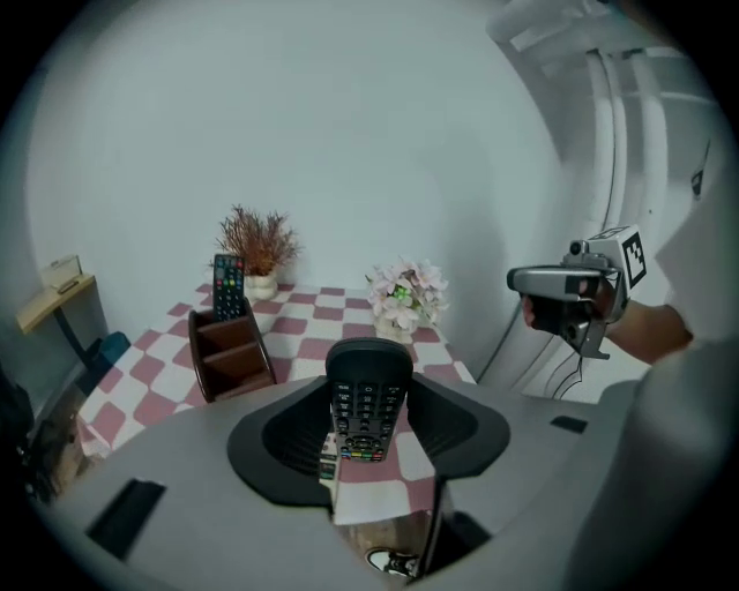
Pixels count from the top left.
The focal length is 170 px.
Question: camera to the point at (260, 349) distance pls
A rough figure will do. Say it as you would aloud.
Answer: Two hundred twenty-four millimetres

Question: Estimate the distance from the camera to the point at (415, 201). A rough figure will do. Say it as you would aloud.
Answer: Five hundred eleven millimetres

Question: Looking at this photo, what's the depth of the brown wooden holder at (230, 353)? A rough figure will do. Say it as you would aloud.
Answer: Two hundred six millimetres

